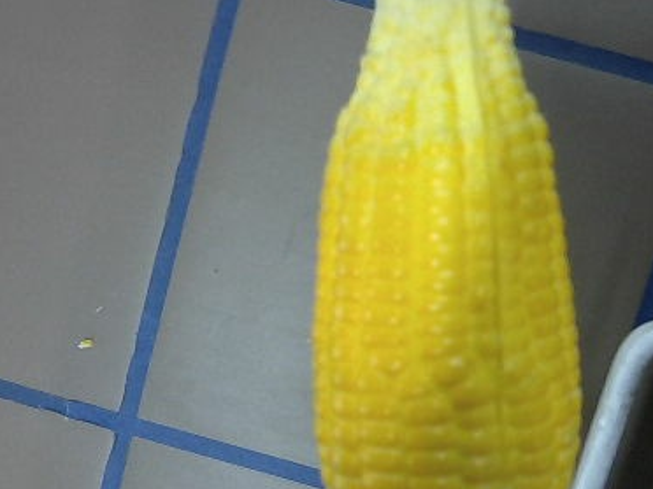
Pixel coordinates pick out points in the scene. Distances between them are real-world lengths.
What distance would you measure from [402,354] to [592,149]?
30.1cm

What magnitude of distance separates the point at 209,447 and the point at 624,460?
21.7 centimetres

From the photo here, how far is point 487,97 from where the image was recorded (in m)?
0.129

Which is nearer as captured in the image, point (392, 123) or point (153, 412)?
point (392, 123)

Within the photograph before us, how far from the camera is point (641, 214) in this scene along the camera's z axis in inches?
15.52

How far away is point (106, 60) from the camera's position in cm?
42.5

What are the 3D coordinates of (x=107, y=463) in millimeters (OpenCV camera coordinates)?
(-118, 119, 444)

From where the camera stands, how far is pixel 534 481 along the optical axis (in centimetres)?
12.9

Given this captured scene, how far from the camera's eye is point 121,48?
16.66 inches

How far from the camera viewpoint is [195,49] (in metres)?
0.418

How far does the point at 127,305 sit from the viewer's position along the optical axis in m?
0.435

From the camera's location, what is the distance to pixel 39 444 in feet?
1.469

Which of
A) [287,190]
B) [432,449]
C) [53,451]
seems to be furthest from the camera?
[53,451]

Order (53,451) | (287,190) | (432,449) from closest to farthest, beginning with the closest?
(432,449) → (287,190) → (53,451)

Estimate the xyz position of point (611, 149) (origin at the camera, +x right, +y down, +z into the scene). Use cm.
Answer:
(14.0, -4.7, 39.4)

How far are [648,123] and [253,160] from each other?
19.6 cm

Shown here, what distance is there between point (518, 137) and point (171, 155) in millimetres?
315

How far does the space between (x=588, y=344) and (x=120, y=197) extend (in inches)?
9.91

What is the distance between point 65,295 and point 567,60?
0.283 meters

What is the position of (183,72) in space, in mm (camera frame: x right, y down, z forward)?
(-72, -86, 420)

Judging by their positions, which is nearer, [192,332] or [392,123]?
[392,123]

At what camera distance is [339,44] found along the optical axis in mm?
408
